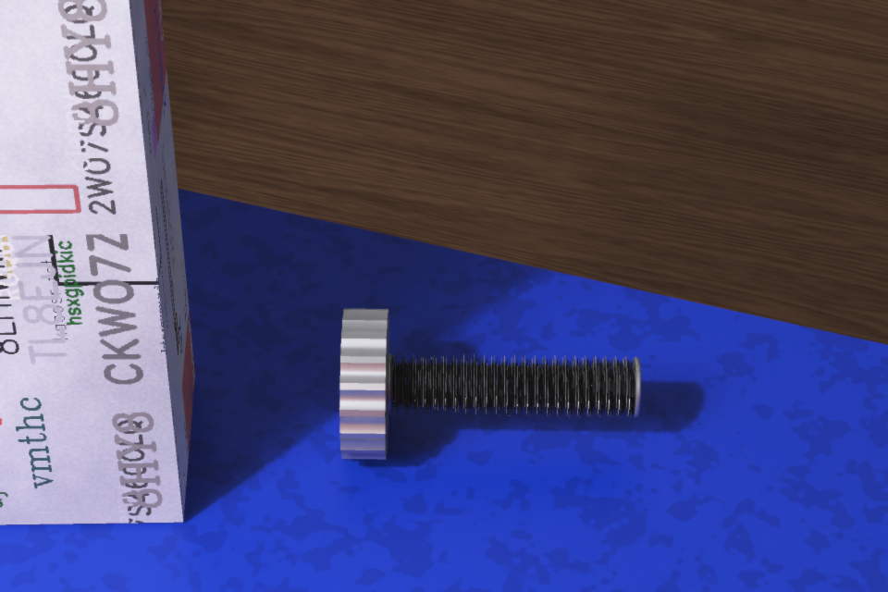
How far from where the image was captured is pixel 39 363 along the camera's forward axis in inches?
20.32

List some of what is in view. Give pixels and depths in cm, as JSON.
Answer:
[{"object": "bolt", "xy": [462, 385], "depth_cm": 56.0}]

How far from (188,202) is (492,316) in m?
0.10

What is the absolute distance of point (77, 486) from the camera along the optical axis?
0.54 metres

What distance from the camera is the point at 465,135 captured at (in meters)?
2.01

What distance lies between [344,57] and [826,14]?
469 millimetres

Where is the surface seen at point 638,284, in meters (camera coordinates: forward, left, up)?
(1.860, -0.163, 0.010)

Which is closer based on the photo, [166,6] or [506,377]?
[506,377]

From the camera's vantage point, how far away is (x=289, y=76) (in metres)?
2.07

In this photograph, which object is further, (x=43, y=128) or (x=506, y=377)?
(x=506, y=377)

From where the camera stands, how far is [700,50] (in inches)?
82.87

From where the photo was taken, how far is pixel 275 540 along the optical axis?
0.55 meters

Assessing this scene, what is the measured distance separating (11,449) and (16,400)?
0.66 inches

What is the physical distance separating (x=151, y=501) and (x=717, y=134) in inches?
59.40

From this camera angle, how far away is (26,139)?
0.47m

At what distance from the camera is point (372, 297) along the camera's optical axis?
61.7cm

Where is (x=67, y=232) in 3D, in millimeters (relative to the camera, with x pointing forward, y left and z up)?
(489, 83, 14)

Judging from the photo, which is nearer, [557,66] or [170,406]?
[170,406]
